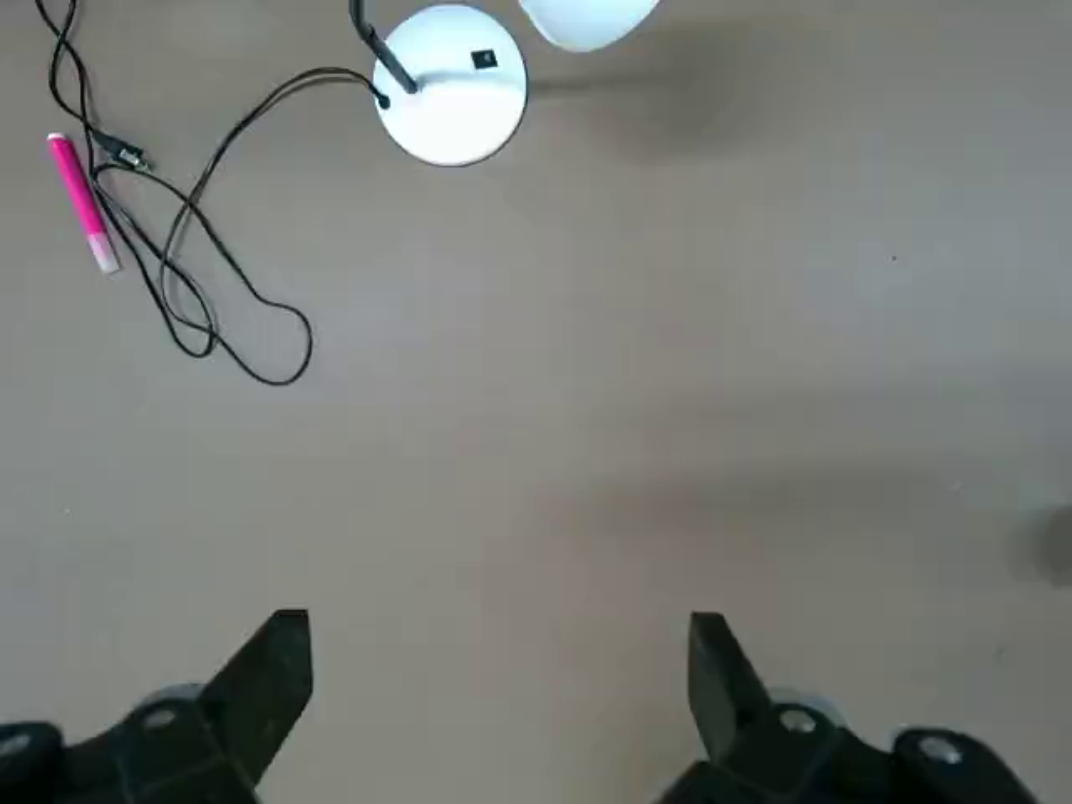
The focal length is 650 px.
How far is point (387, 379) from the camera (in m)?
0.623
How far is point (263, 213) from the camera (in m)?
0.613
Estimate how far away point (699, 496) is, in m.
0.625
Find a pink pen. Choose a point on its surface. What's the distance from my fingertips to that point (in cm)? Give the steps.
Where the fingertips would meet: at (504, 622), depth ≈ 15.6 cm
Pink pen: at (61, 146), depth ≈ 60.4 cm
Forward = object depth - fingertip depth = 60.4 - 15.6 = 44.8 cm
Right of the fingertips ≈ -43.9 cm
Down from the fingertips ≈ -29.9 cm
Distance = sqrt(forward^2 + right^2 + down^2) = sqrt(44.8^2 + (-43.9)^2 + (-29.9)^2) = 69.5 cm
